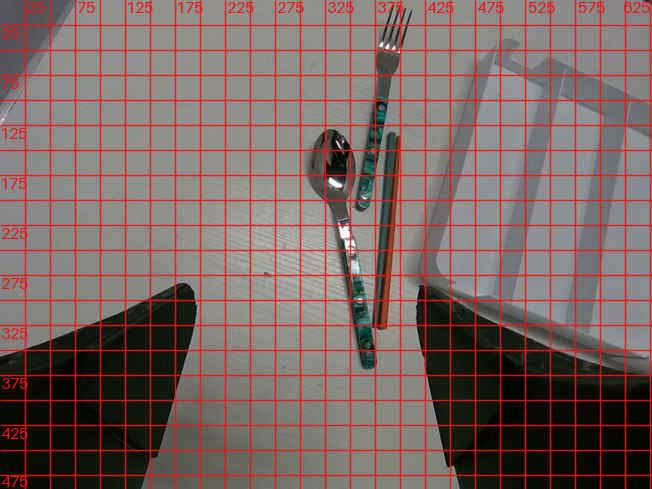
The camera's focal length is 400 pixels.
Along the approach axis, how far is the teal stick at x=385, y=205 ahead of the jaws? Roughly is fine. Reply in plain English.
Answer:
Measured along the approach axis, the fingertips are short of the teal stick at x=385, y=205 by 0.19 m.
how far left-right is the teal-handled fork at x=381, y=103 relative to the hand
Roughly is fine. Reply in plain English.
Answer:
With respect to the gripper tips, the lateral displacement of the teal-handled fork at x=381, y=103 is 0.07 m to the right.
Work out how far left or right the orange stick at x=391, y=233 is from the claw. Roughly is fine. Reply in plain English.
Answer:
The left/right displacement of the orange stick at x=391, y=233 relative to the tool tip is 0.07 m to the right.
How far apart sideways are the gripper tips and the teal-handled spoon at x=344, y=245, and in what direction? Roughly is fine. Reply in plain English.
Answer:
In the left-right direction, the teal-handled spoon at x=344, y=245 is displaced from the claw by 0.03 m to the right.
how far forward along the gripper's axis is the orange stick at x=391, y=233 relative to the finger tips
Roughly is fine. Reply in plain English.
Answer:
The forward offset of the orange stick at x=391, y=233 from the gripper's fingertips along the tool axis is 0.17 m.
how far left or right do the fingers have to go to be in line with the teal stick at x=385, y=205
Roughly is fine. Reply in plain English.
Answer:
The off-center distance of the teal stick at x=385, y=205 from the gripper centerline is 0.07 m to the right.
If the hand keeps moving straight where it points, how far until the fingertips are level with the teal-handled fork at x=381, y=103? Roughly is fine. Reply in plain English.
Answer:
In the gripper's forward direction, the gap from the tips to the teal-handled fork at x=381, y=103 measures 0.28 m.
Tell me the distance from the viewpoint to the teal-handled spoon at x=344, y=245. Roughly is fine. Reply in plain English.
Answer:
Judging by eye, the teal-handled spoon at x=344, y=245 is 0.36 m from the camera.
